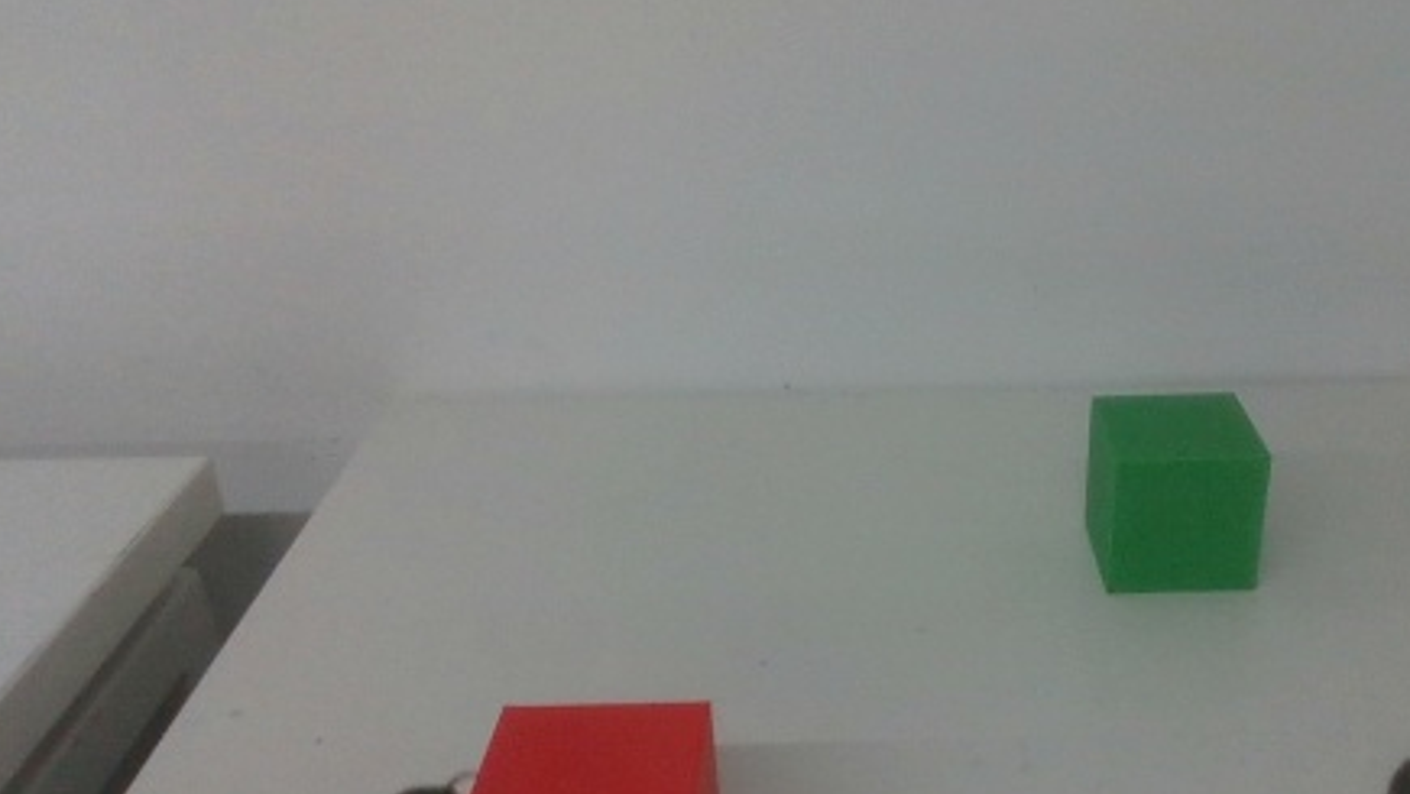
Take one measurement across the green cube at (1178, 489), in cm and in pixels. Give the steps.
Actual span ~ 6.9 cm
Edge pixels: (1178, 397), (1178, 591)
Span in the image = 591 - 397 = 194 px
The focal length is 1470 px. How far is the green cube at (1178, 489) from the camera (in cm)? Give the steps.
Distance = focal length * actual span / span in the image = 1470 * 6.9 / 194 = 52.3 cm
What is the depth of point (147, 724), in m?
0.533
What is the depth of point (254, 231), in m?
0.620
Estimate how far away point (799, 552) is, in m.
0.535
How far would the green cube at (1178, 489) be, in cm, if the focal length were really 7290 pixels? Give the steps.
Distance = focal length * actual span / span in the image = 7290 * 6.9 / 194 = 259.3 cm
